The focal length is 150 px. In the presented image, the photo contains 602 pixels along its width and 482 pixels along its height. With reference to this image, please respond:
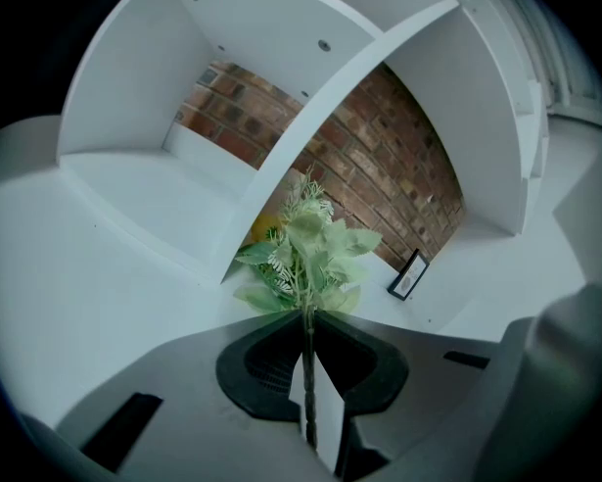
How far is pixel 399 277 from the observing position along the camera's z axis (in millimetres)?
476

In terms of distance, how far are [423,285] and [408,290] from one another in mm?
67

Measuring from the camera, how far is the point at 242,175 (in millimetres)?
275

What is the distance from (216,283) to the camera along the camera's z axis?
11.8 cm

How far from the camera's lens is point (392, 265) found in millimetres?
559

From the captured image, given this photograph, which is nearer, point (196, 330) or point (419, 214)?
point (196, 330)

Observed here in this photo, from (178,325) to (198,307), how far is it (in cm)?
2.0

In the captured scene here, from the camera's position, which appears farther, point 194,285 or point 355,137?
point 355,137

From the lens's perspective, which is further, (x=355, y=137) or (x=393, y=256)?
(x=393, y=256)

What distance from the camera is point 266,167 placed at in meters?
0.085

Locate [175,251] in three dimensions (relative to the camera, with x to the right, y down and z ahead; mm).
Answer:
(-106, 9, 104)

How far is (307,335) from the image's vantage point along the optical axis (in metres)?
0.104

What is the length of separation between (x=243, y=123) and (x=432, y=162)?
1.961 feet

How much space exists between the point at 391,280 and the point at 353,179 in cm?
38.8

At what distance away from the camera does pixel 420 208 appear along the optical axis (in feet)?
1.475

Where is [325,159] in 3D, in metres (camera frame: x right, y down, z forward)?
(0.062, -0.210, 0.348)

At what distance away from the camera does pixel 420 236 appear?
512 millimetres

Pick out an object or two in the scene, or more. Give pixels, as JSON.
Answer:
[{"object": "flowers", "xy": [309, 246]}]
